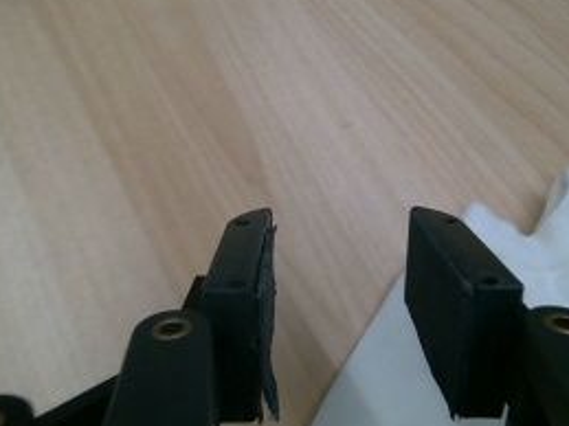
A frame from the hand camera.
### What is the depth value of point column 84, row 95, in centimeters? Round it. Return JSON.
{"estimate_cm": 16}

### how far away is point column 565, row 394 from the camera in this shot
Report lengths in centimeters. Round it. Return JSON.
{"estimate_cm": 5}

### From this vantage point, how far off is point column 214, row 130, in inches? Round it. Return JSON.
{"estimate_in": 6}

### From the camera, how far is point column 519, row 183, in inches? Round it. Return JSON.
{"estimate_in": 7}

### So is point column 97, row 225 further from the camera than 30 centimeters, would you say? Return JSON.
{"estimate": false}

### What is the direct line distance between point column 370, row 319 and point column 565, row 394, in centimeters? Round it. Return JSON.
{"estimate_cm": 9}

